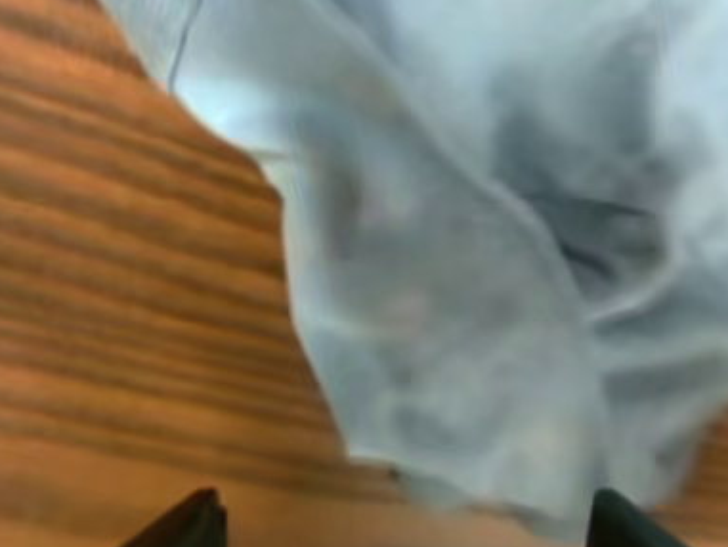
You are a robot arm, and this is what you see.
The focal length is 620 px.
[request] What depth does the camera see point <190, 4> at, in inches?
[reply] 4.2 in
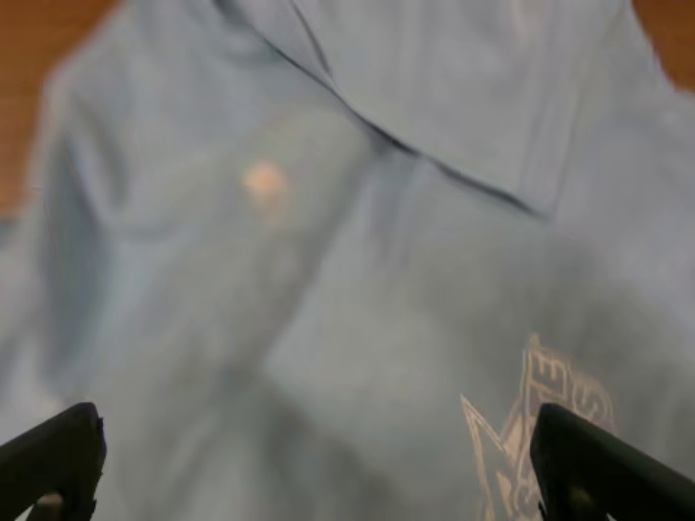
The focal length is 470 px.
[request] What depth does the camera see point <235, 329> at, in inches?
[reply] 6.1 in
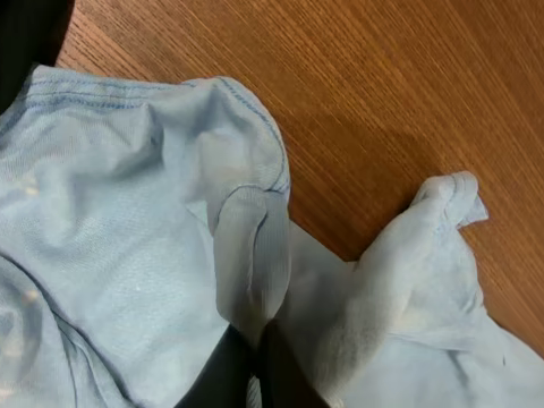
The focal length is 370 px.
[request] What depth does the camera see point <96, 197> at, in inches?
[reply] 6.6 in
